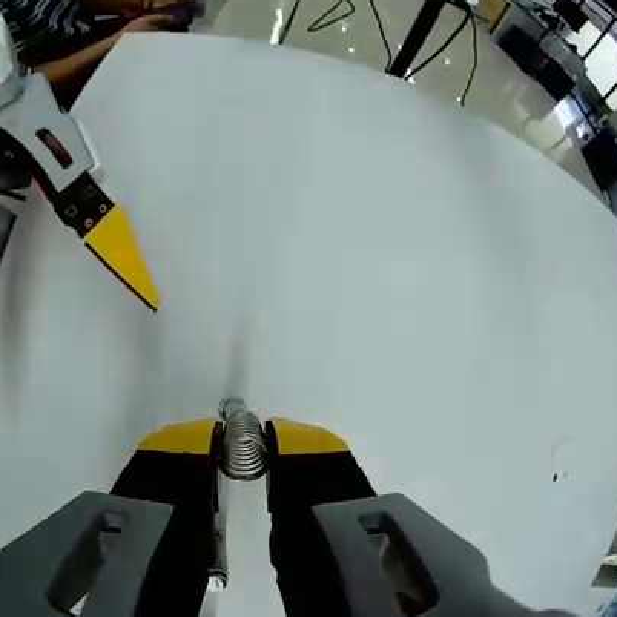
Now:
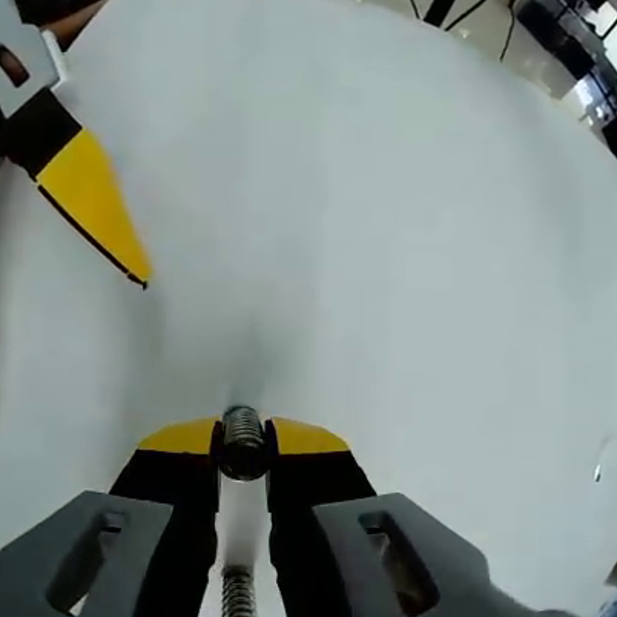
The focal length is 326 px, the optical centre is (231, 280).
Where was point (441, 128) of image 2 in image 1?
[395, 175]
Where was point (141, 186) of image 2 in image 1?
[147, 227]
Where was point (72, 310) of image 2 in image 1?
[91, 324]
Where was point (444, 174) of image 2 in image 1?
[393, 216]
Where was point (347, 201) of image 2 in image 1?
[308, 242]
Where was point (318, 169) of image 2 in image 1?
[286, 217]
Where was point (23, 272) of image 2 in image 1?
[48, 292]
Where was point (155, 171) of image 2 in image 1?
[158, 215]
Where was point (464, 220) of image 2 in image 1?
[408, 254]
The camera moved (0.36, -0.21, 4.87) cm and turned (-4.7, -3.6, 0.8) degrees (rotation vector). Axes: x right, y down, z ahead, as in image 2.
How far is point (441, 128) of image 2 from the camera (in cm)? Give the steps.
Match in image 1: (395, 175)
Lens distortion: too large to triangulate
Estimated depth ≈ 18.4 cm
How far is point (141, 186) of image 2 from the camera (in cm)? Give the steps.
Match in image 1: (147, 227)
Lens distortion: small
With the camera's turn undone = (147, 227) rotated by (4.7, 3.6, -0.8) degrees = (166, 201)
Disparity in x = 166 − 141 = 25 px
Pixels from centre = 166 − 231 = -65 px
Depth = (focal length × move right − pixels from centre × move ahead) ÷ disparity = (326 × 0.36 − (-65) × 4.87) ÷ 25 = (117.36 − (-316.55)) ÷ 25 = 433.91 ÷ 25 = 17.4 cm
